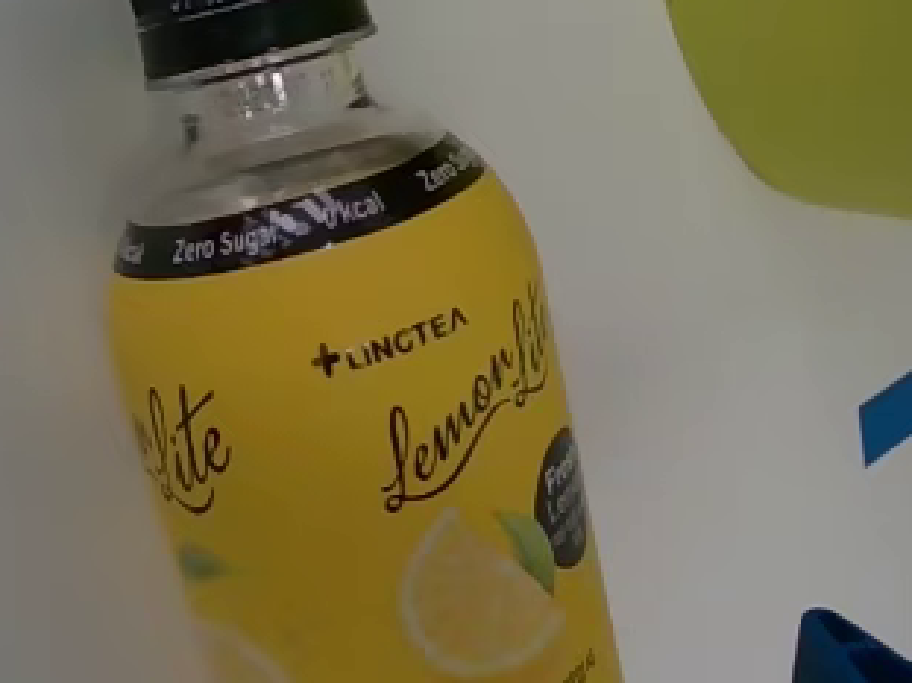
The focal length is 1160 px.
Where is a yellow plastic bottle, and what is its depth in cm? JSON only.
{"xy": [394, 611], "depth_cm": 15.0}
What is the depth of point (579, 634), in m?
0.165
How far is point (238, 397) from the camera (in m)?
0.143
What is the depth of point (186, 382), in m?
0.146
